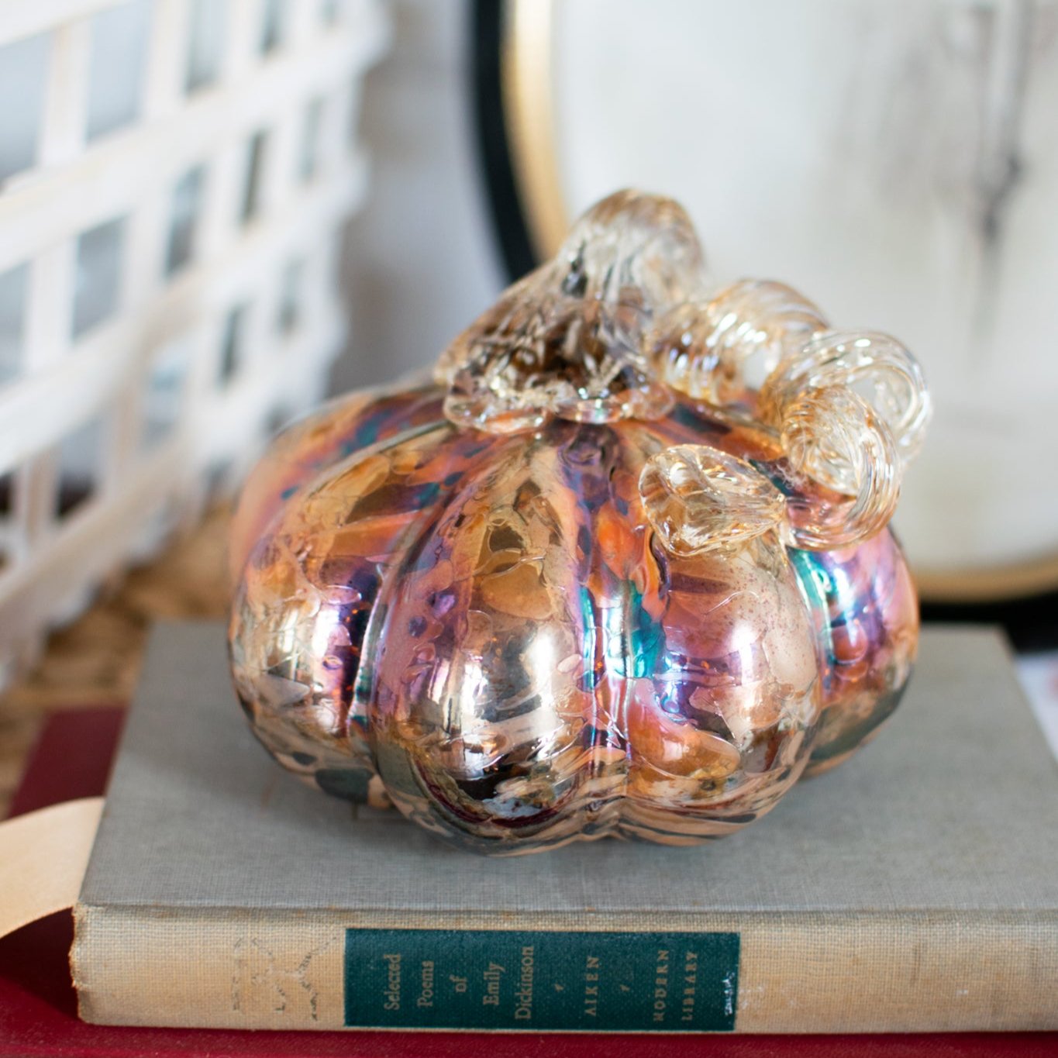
The camera's distance to the green spine label comes out to 397 mm.
Point [761, 430] sits 409 mm from the camera.
From the viewpoint of this photo, the blown glass pumpkin at pixel [591, 556] is 380 mm away.
Point [13, 908] appears at a camera distance of 406 mm.
The depth at point [618, 875] is 408 mm.
